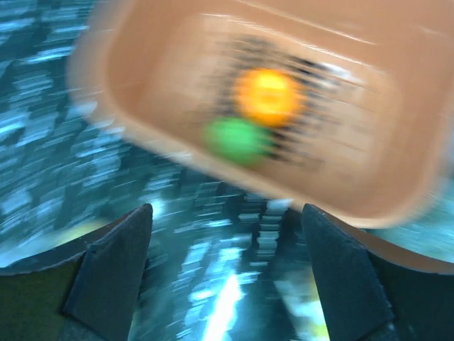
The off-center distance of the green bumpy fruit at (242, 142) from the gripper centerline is 18 mm right.
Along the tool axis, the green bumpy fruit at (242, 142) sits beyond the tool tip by 177 mm.
